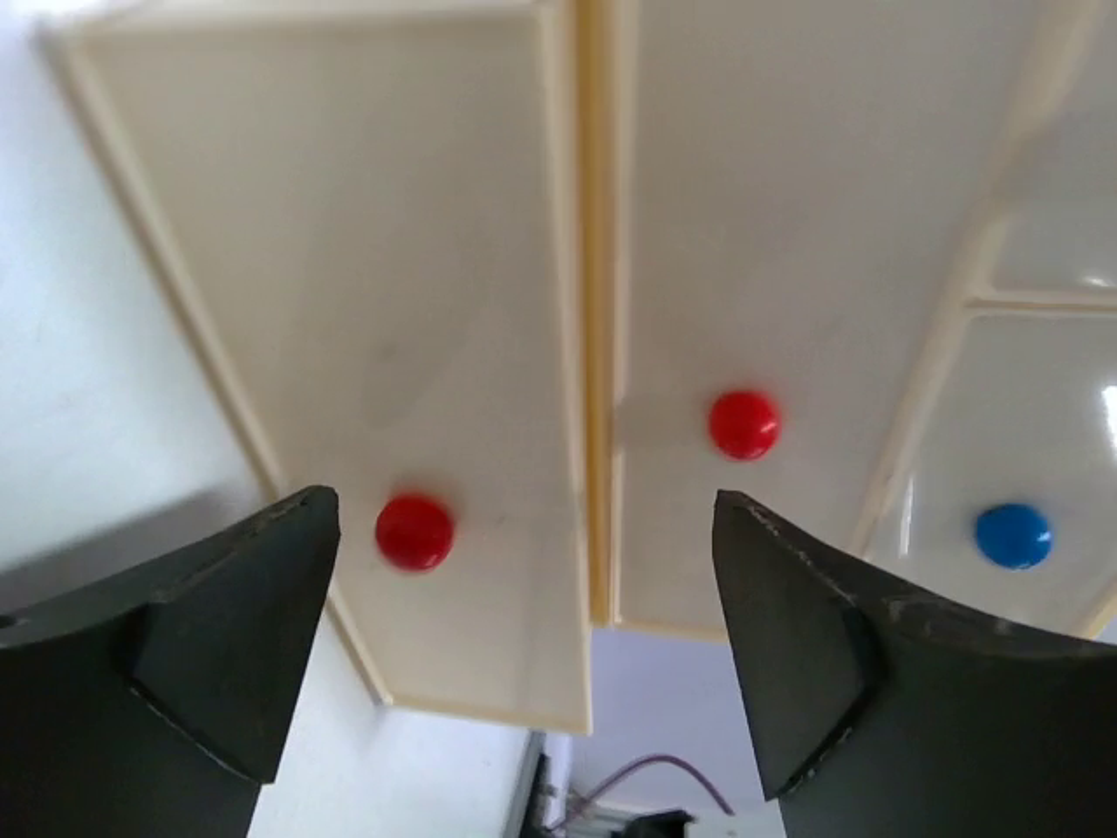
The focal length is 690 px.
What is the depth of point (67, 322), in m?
0.110
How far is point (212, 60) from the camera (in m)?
0.105
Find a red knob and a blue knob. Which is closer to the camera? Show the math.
Red knob: at (416, 533), depth: about 16.2 cm
Blue knob: at (1013, 536), depth: about 19.4 cm
Depths: 16.2 < 19.4
Closer to the camera: red knob
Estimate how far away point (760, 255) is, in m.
0.158
